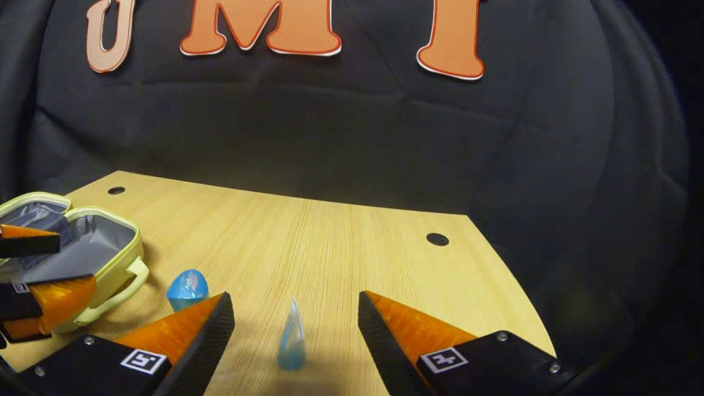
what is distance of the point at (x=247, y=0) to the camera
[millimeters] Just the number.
374
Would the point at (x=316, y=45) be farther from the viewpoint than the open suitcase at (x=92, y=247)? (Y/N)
Y
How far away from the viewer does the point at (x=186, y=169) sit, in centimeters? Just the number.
60.6
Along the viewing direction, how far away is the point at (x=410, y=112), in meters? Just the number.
0.534
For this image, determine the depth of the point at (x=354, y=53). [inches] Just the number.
18.1
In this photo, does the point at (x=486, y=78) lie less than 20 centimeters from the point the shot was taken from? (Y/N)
N
